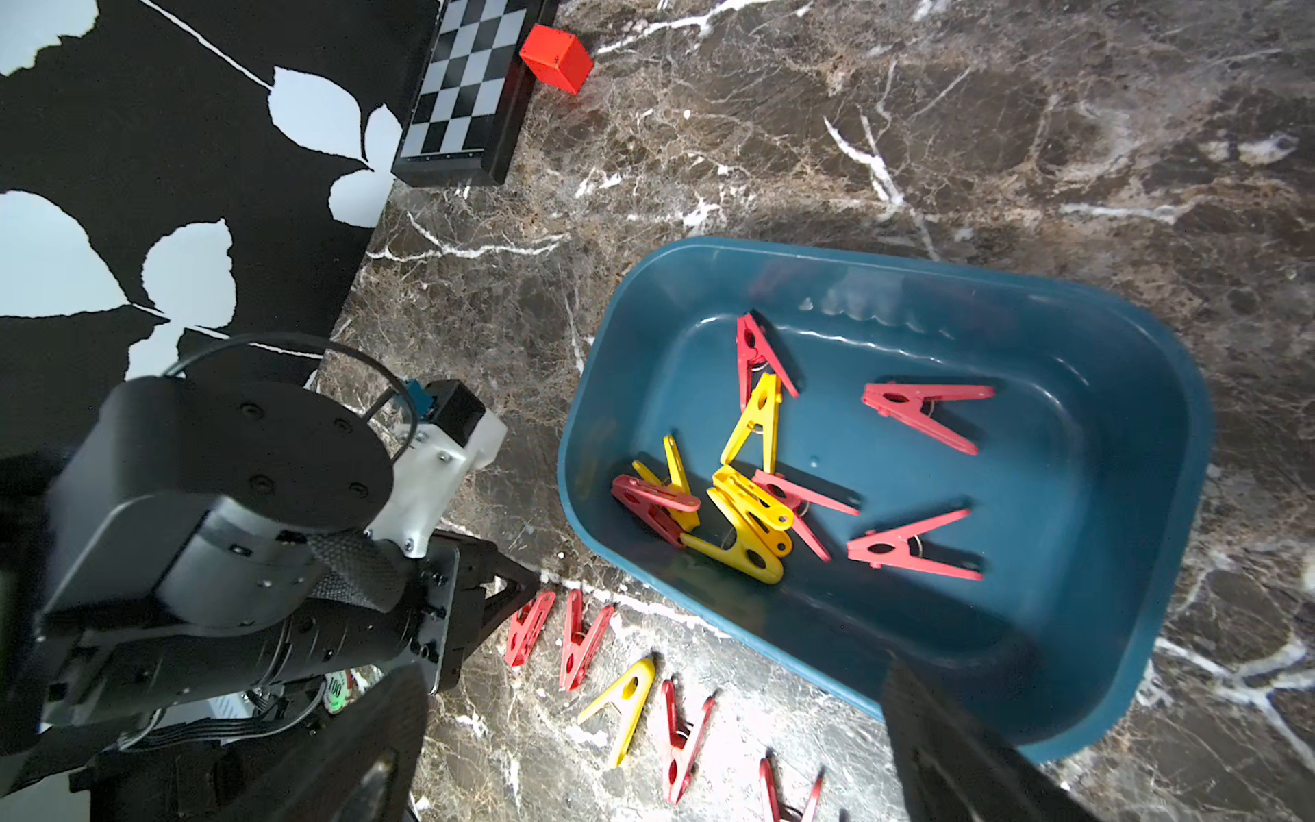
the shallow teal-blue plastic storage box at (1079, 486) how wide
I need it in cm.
About 16.5 centimetres.
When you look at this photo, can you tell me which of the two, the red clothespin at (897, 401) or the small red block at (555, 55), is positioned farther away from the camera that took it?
The small red block.
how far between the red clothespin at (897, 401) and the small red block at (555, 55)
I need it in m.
About 0.375 metres.
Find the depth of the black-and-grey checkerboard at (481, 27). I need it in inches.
About 17.4 inches.
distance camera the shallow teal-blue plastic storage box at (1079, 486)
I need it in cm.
About 20.3 centimetres.
